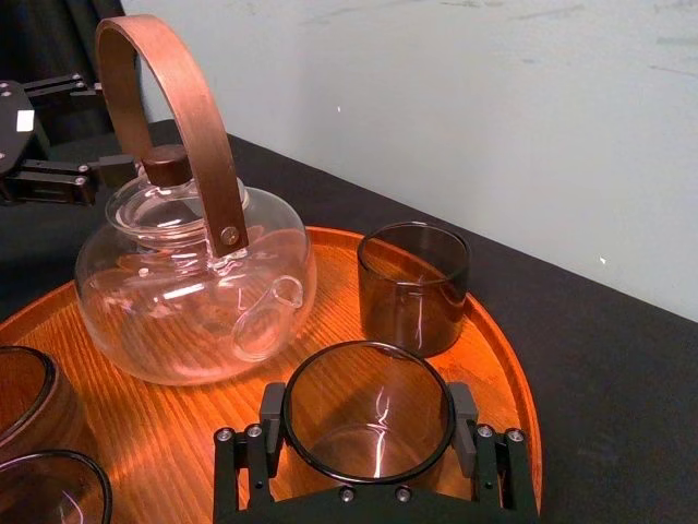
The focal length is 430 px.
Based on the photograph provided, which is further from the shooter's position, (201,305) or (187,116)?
(201,305)

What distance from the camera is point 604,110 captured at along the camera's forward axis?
28.7 centimetres

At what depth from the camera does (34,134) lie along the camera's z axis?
0.258 m

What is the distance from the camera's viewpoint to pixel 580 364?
26.1 cm

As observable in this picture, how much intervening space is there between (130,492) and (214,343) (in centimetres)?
7.9

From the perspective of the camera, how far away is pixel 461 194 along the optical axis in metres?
0.403

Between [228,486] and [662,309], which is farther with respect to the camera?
[662,309]

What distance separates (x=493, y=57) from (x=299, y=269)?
0.745 ft

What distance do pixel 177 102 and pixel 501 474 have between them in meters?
0.191

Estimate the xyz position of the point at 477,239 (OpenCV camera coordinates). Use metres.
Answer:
(0.113, -0.026, 0.386)

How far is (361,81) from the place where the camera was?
1.436 feet

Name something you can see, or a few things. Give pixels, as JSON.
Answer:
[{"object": "glass", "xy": [368, 409]}]

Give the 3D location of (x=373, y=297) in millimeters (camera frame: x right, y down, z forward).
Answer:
(13, 17, 255)

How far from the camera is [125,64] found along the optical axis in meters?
0.243

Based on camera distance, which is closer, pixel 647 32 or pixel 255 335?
pixel 255 335

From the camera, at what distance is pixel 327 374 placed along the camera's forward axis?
0.187 m

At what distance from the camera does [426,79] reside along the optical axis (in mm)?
379

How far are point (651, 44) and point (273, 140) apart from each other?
0.455m
